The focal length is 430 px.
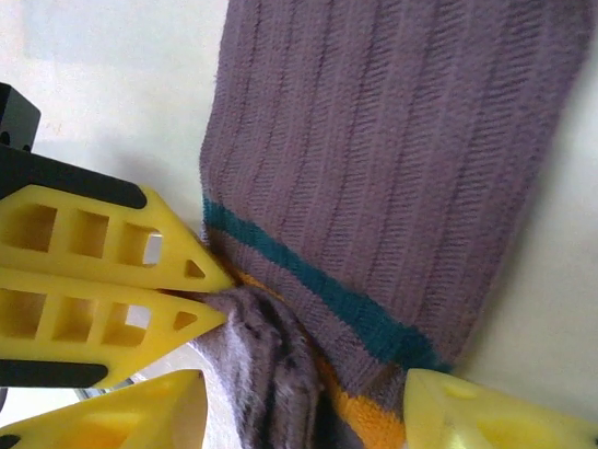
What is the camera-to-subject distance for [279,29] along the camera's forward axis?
0.109 meters

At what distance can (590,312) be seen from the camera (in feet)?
0.238

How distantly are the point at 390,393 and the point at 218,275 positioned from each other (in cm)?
5.4

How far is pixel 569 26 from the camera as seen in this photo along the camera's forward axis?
0.223ft

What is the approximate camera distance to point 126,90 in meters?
0.172

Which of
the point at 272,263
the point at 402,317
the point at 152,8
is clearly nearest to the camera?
the point at 402,317

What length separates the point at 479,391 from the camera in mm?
78

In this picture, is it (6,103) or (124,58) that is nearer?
(6,103)

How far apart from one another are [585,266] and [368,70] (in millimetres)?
56

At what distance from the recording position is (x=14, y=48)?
259 mm

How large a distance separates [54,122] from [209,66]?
149mm

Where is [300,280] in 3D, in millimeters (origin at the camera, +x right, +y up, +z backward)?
(0, -15, -111)

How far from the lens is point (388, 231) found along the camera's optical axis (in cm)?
9.3

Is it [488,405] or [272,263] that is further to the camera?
[272,263]

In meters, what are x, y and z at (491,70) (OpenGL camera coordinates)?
(0.034, 0.027, -0.077)

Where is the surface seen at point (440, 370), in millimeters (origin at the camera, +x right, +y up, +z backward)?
(30, -31, -90)

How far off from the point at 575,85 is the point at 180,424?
87 millimetres

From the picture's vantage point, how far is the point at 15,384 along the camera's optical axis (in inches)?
3.63

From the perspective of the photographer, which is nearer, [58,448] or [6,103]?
[58,448]

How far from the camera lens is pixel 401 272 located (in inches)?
3.58

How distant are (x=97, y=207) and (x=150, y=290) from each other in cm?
2.4

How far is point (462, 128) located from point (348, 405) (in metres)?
0.065

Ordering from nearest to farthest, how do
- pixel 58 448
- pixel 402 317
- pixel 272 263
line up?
pixel 58 448, pixel 402 317, pixel 272 263
